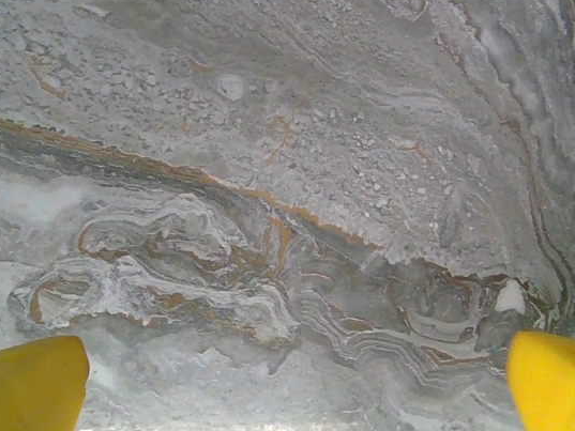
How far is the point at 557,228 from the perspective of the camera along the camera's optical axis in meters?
0.23

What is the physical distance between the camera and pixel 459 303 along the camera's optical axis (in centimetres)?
21.0

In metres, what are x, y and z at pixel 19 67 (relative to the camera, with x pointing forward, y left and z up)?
(0.136, 0.088, 0.049)

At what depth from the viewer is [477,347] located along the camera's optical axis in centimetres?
21.5

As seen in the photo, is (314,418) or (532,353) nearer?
(532,353)

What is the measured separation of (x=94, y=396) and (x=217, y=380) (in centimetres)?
4.4

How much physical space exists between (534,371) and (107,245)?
0.435ft

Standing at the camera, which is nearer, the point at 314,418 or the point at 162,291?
the point at 162,291

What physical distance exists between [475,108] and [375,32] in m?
0.07

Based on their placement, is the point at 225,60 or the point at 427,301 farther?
the point at 427,301

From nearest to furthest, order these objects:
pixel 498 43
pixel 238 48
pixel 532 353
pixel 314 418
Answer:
pixel 532 353 < pixel 238 48 < pixel 314 418 < pixel 498 43

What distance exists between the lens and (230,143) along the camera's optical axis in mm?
163

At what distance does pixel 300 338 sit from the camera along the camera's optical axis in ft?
0.59

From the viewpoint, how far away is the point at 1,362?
0.08 meters

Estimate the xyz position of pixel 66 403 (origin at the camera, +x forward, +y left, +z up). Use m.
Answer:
(0.088, 0.046, -0.039)

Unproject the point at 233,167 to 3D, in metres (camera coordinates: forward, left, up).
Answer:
(0.164, 0.021, 0.019)

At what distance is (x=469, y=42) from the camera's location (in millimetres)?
202

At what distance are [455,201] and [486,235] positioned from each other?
2.7 centimetres

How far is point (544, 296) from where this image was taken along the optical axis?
0.23 metres

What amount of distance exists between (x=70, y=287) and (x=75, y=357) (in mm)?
63

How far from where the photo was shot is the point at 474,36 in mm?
204

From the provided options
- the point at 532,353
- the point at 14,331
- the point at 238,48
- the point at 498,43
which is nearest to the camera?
the point at 532,353

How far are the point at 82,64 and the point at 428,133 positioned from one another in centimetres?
14.8
